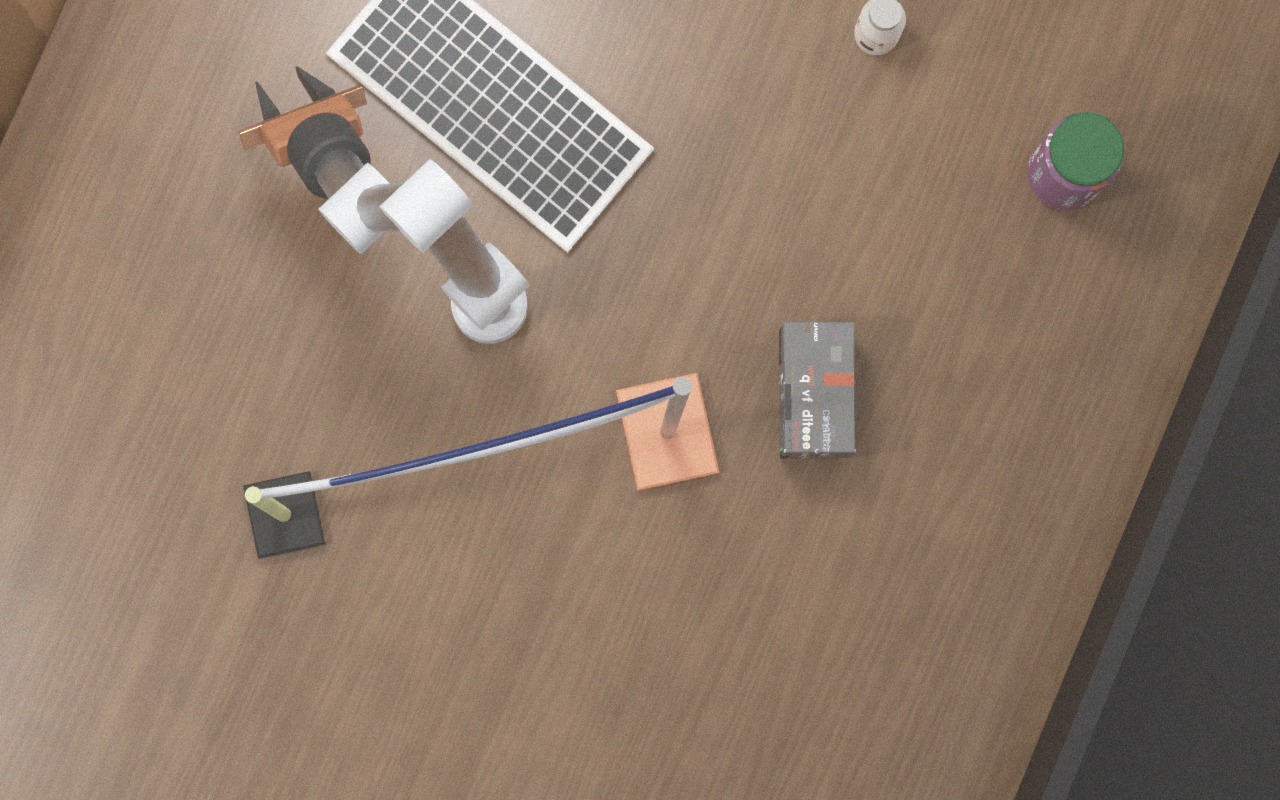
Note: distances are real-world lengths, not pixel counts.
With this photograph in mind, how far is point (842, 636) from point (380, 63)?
70.2 cm

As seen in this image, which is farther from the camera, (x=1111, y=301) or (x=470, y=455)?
(x=1111, y=301)

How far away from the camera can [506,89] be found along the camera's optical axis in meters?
3.06

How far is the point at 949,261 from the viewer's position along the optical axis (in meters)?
3.06

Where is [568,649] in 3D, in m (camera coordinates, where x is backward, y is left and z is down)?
(-3.019, 0.068, 0.236)

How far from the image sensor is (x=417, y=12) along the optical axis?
3057 millimetres

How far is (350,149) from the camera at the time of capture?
9.356 feet

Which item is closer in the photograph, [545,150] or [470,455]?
[470,455]

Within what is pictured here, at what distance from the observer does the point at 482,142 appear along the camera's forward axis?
3047 mm

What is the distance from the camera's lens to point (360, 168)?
111.26 inches

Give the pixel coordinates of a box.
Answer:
[817, 390]

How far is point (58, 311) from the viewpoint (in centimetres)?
304.0

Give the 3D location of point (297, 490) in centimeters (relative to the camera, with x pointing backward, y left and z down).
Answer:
(-276.0, 29.6, 7.8)

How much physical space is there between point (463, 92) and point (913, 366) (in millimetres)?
504

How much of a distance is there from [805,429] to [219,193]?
0.61m

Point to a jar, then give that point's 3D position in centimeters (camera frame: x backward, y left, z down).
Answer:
(1076,160), at (-293.1, -40.1, -22.0)

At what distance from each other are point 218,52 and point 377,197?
1.282 feet

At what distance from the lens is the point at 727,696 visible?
3.02m
